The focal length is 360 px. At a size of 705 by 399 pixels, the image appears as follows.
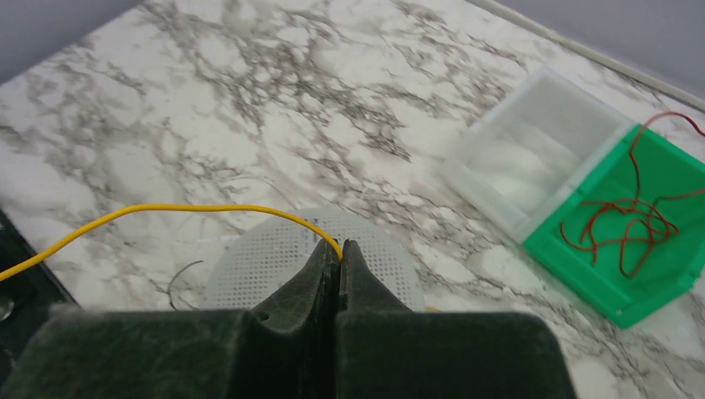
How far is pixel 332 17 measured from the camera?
0.594 meters

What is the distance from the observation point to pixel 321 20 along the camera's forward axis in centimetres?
59.1

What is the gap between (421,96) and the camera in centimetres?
51.4

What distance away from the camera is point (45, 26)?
57.0 cm

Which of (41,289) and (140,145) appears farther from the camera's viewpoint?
(140,145)

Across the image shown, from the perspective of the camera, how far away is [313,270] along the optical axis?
0.106 metres

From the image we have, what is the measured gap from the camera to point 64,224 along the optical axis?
1.407 feet

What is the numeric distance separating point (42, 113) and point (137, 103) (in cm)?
13.3

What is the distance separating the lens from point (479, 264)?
40.1 centimetres

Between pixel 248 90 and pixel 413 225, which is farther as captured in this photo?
pixel 248 90

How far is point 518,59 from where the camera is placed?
21.52 inches

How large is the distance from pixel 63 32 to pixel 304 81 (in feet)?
1.400

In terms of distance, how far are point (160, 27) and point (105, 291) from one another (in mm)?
433

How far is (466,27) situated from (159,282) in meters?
0.574

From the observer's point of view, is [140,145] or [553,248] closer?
[553,248]

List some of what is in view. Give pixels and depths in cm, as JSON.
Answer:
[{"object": "spool", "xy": [250, 267], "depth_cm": 33.3}]

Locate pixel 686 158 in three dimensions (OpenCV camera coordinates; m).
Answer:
(0.343, -0.045, 0.368)

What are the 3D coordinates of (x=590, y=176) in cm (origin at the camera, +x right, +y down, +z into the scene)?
(23.8, -2.5, 36.0)
